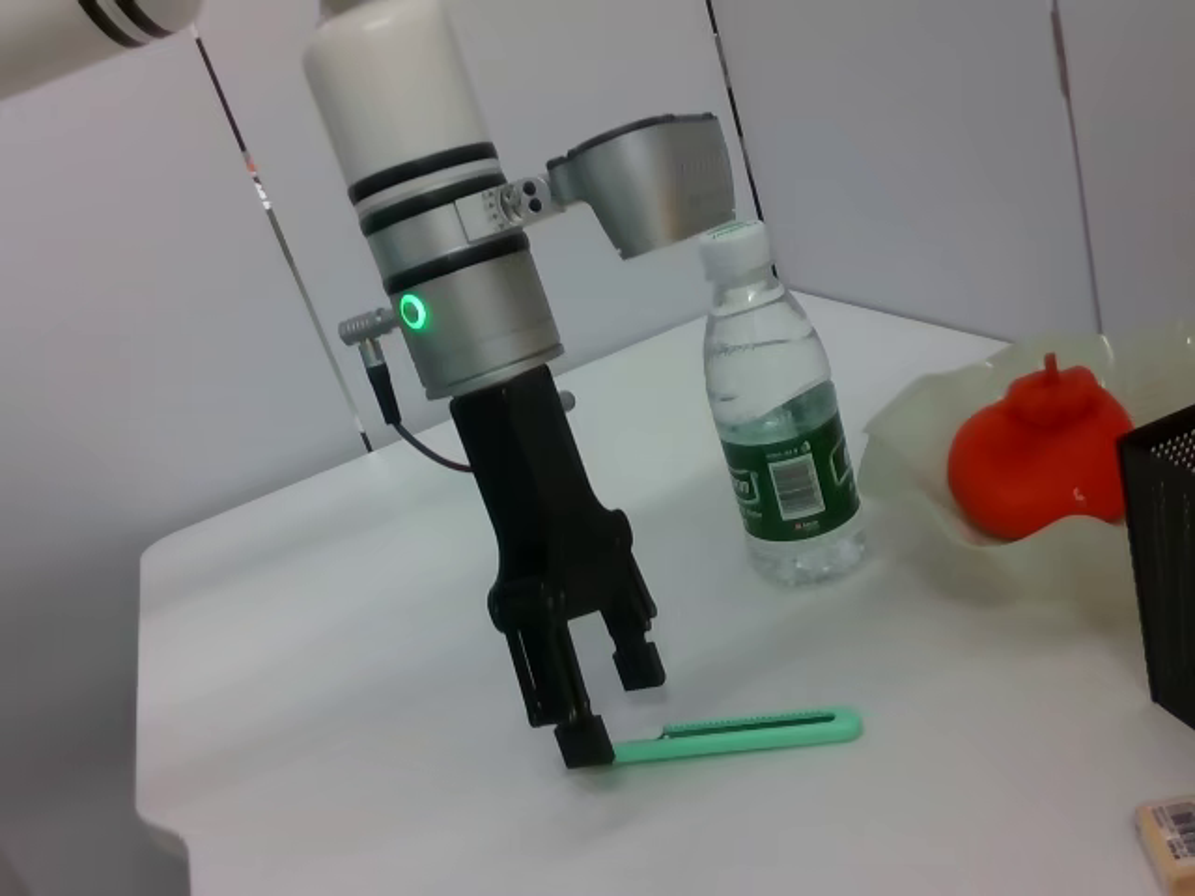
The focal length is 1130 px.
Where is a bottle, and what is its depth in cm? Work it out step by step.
Position in the image: (773, 402)
Edges: (714, 416), (832, 389)
Size in pixels = √((832 − 714)² + (416 − 389)²) = 121 px
Real size ≈ 5.7 cm
Depth = focal length × real size / size in pixels = 1130 × 5.7 / 121 = 53.2 cm
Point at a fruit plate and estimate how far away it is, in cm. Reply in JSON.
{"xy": [1076, 559], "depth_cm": 45.8}
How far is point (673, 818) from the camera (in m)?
0.44
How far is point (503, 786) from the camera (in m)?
0.49
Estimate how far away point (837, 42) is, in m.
0.82
